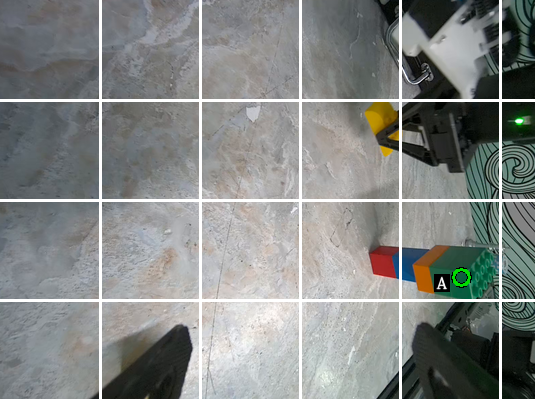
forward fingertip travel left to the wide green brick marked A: 11.6 centimetres
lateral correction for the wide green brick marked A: Right
